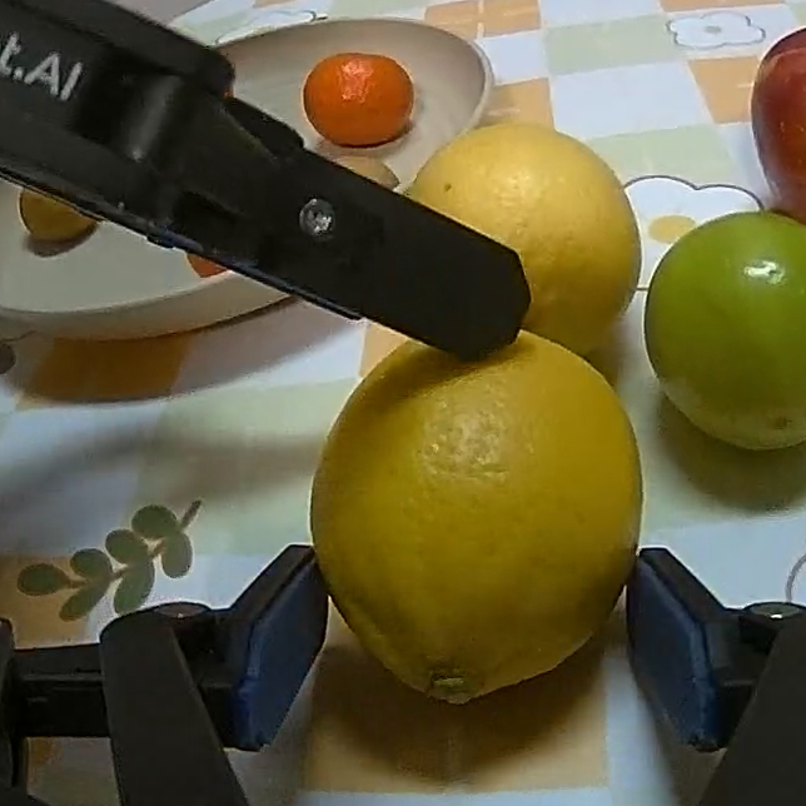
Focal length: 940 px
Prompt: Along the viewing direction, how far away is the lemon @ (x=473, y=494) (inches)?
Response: 4.7

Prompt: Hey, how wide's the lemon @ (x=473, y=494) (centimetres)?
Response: 4.8

